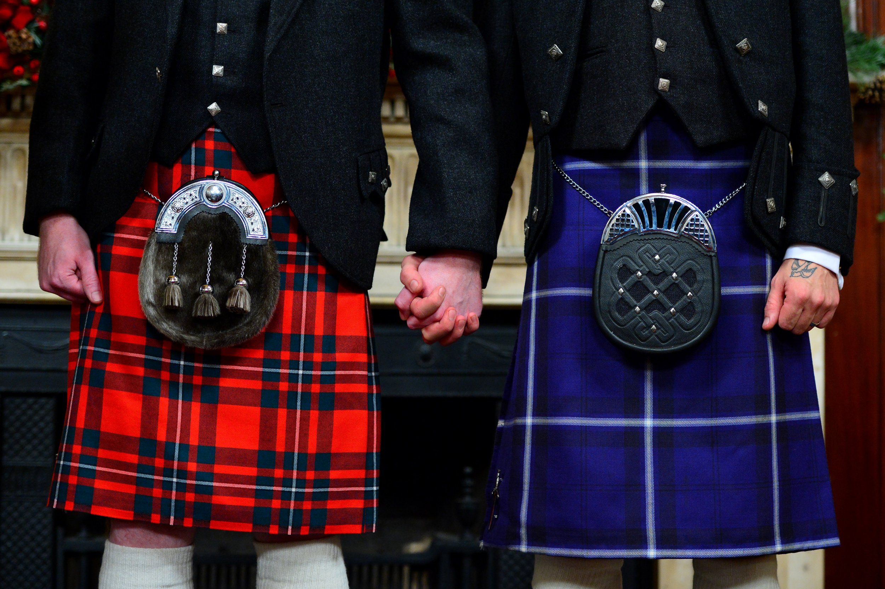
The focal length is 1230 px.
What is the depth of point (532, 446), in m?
1.65
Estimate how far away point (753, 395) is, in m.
1.61
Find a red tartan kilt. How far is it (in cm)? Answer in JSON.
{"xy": [229, 398], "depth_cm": 166.8}
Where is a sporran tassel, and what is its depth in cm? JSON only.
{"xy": [206, 295], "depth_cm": 163.0}
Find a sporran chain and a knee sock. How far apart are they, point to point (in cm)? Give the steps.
Sporran chain: pixel (608, 211), depth ≈ 165.8 cm
Knee sock: pixel (146, 568), depth ≈ 162.9 cm
Offset across the image ≈ 77.4 cm
Depth offset = 165.8 − 162.9 = 2.9 cm
Total distance = √(offset across the image² + depth offset²) = √(77.4² + 2.9²) = 77.5 cm
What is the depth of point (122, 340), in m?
1.68
